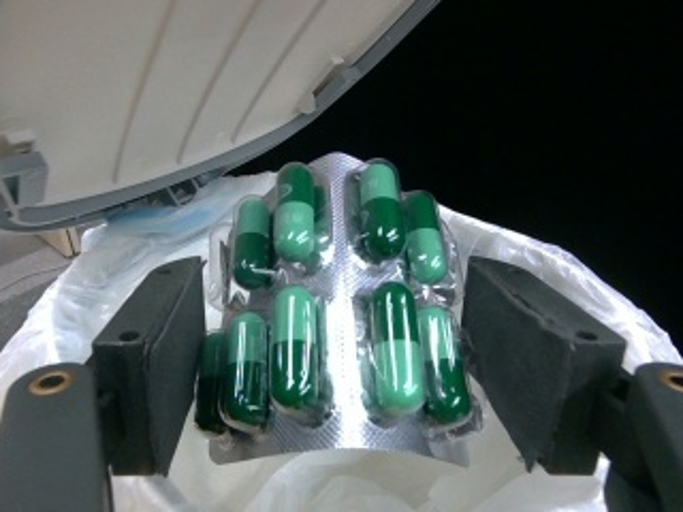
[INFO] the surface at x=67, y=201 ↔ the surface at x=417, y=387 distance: 6 inches
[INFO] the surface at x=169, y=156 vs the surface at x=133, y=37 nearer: The surface at x=133, y=37
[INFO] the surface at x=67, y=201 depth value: 7 inches
